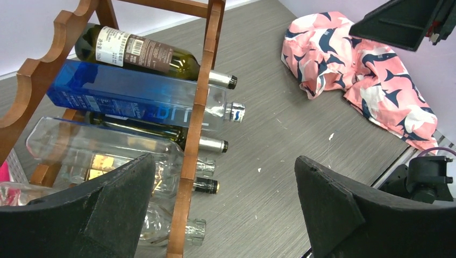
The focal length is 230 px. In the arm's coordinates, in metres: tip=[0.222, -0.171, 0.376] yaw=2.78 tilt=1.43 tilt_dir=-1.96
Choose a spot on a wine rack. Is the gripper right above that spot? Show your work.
Wine rack: pixel (38, 71)
Spot straight below the gripper: (201, 220)
Gap right in the image ≈ -0.212 m
Gap up in the image ≈ 0.145 m
Image right, in the arm's axes = (cos(yaw), sin(yaw)) = (cos(2.78), sin(2.78)) = (-0.935, 0.354)
Image up, in the arm's axes = (-sin(yaw), cos(yaw)) = (-0.354, -0.935)
Move = gap right * image right + gap up * image up = -0.212 * (-0.935, 0.354) + 0.145 * (-0.354, -0.935) = (0.147, -0.211) m
Goal = tip + move = (0.222, -0.171) + (0.147, -0.211) = (0.369, -0.382) m
Length of the move = sqrt(0.147^2 + (-0.211)^2) = 0.257 m
Lined up (within 0.02 m)? 0.257 >= 0.02, so no
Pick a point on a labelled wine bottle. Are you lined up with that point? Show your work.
Labelled wine bottle: pixel (173, 133)
Spot straight below the gripper: (201, 220)
Gap right in the image ≈ -0.056 m
Gap up in the image ≈ 0.149 m
Image right, in the arm's axes = (cos(yaw), sin(yaw)) = (cos(2.78), sin(2.78)) = (-0.935, 0.354)
Image up, in the arm's axes = (-sin(yaw), cos(yaw)) = (-0.354, -0.935)
Move = gap right * image right + gap up * image up = -0.056 * (-0.935, 0.354) + 0.149 * (-0.354, -0.935) = (0.000, -0.159) m
Goal = tip + move = (0.222, -0.171) + (0.000, -0.159) = (0.222, -0.330) m
Length of the move = sqrt(0.000^2 + (-0.159)^2) = 0.159 m
Lined up (within 0.02 m)? 0.159 >= 0.02, so no
